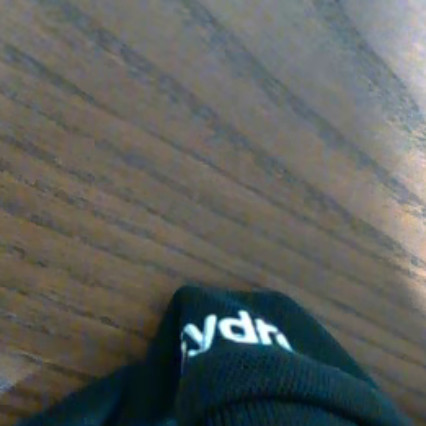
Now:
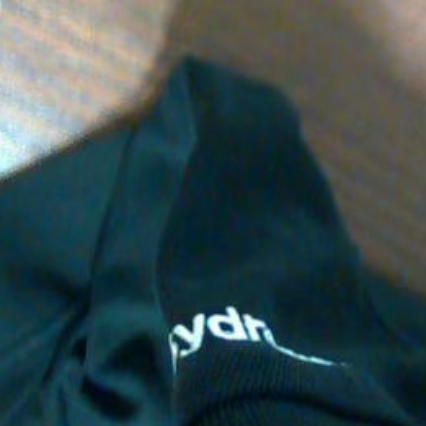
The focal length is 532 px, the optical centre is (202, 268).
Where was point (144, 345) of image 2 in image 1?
out of view
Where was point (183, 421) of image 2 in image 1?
on the gripper
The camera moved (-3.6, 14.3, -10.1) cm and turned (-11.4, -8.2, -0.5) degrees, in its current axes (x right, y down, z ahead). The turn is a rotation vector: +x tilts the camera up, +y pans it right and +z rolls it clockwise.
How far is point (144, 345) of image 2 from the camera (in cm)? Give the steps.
Match in image 1: out of view, so can't triangulate
Depth ≈ 24.2 cm
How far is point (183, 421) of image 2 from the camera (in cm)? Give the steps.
Match in image 1: it moves with the camera, so can't triangulate
Depth ≈ 8.9 cm
